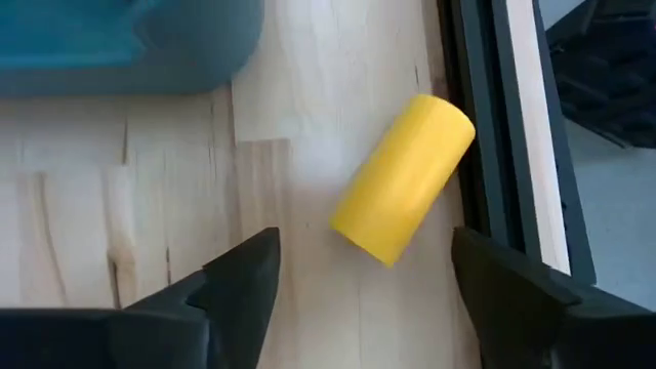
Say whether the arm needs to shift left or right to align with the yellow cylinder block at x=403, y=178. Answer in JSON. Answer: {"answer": "right"}
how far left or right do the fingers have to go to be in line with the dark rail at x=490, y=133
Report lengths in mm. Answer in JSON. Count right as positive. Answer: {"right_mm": 49}
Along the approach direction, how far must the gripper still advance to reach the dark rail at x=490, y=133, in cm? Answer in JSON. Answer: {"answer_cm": 2.9}
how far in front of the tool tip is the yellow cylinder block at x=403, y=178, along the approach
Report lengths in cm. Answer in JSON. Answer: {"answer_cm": 0.9}
